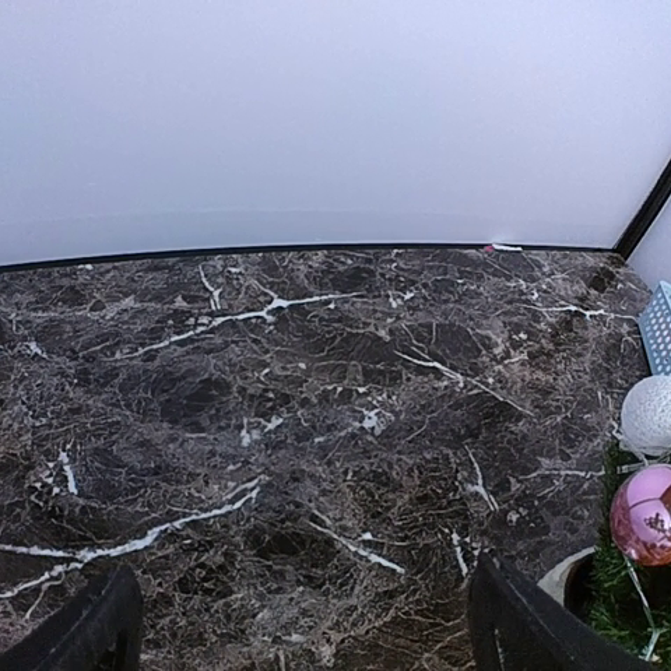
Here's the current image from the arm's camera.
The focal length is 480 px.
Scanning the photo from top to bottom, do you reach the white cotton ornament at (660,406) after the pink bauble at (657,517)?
No.
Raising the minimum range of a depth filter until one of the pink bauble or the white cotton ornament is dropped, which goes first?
The pink bauble.
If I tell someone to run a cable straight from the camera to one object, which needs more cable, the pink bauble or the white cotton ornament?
The white cotton ornament.
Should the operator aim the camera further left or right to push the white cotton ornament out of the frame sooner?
Left.
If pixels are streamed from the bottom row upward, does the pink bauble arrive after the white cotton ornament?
No.
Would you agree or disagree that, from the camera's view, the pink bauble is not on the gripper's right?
Disagree.
